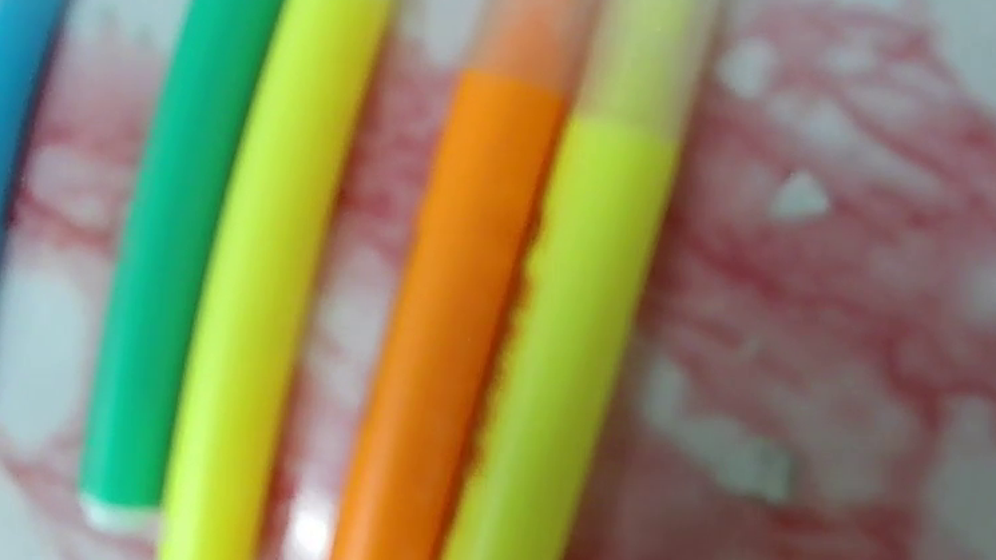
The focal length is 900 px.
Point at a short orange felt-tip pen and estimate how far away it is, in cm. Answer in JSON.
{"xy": [524, 68], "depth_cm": 11.5}
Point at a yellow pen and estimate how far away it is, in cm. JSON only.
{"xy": [612, 173], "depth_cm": 11.0}
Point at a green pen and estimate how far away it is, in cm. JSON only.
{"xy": [233, 6], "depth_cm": 12.2}
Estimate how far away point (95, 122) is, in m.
0.141
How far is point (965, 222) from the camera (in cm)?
11.4
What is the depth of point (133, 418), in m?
0.124
